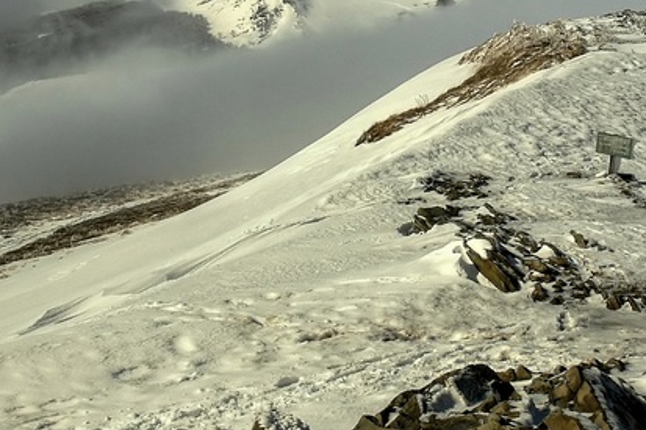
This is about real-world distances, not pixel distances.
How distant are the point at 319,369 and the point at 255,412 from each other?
179cm

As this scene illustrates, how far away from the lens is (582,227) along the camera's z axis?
63.8 ft

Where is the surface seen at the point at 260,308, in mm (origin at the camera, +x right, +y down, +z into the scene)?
(-1016, 1582, 16699)

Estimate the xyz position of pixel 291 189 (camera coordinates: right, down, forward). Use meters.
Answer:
(-0.86, -0.74, 28.66)

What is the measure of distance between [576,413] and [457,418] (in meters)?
1.29

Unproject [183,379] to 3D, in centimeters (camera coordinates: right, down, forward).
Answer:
(-194, 234, 1431)

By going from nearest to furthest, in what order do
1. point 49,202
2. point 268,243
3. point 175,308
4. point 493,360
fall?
1. point 493,360
2. point 175,308
3. point 268,243
4. point 49,202

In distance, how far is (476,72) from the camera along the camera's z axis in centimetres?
3478

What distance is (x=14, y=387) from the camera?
14095 mm

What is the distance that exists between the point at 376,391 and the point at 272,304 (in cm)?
420

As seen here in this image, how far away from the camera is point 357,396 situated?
13.0 m

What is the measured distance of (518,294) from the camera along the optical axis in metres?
16.9

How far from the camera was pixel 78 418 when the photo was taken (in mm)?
13164

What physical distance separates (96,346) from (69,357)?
0.48m

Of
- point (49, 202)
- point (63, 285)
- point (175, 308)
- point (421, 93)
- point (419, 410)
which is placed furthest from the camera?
point (49, 202)

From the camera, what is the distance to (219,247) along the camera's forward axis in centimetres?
2285

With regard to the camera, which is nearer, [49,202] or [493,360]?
[493,360]

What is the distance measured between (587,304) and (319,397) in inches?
235

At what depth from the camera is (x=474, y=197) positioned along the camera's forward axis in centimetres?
2145

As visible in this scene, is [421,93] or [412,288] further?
[421,93]

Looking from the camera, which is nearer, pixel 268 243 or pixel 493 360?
pixel 493 360

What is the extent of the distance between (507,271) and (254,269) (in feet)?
15.6

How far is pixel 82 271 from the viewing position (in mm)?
26615
